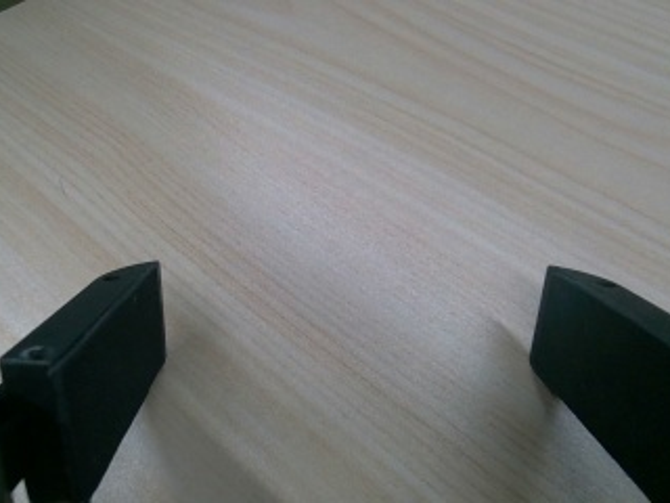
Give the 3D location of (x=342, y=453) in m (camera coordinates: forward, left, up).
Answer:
(0.095, -0.001, -0.042)

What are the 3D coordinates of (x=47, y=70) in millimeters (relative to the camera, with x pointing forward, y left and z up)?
(143, 95, 60)

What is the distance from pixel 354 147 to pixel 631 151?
81 mm

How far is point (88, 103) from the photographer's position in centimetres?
13.7

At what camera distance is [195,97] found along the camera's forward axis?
140 mm

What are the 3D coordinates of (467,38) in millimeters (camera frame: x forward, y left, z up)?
(160, -46, 74)

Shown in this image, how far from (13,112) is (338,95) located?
0.333 feet

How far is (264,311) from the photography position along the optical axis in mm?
109

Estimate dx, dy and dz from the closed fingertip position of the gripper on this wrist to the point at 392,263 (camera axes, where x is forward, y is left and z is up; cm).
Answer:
(0.4, -1.4, 0.4)

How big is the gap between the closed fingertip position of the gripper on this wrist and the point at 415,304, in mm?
20

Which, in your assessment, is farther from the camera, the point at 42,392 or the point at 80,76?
the point at 80,76

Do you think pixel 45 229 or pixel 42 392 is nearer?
pixel 42 392

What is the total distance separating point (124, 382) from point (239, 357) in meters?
0.04

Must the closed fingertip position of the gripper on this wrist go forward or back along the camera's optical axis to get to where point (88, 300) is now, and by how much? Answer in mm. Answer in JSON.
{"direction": "back", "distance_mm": 47}

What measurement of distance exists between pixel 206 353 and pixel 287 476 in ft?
0.10

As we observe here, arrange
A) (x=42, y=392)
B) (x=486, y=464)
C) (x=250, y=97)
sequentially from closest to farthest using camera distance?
(x=42, y=392), (x=486, y=464), (x=250, y=97)

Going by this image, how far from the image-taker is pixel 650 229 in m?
0.13

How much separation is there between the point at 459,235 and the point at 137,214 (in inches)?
3.39

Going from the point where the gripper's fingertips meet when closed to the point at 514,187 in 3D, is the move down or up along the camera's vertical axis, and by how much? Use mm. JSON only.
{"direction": "up", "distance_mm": 24}

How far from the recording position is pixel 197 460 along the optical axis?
9.3 cm

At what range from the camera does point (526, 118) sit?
0.14m

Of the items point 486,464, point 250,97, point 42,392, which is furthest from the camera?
point 250,97

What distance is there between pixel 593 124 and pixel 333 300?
99 millimetres

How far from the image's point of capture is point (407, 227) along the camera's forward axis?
4.82 inches

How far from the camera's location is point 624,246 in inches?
4.87

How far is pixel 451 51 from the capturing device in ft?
0.51

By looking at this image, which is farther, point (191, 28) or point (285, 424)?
point (191, 28)
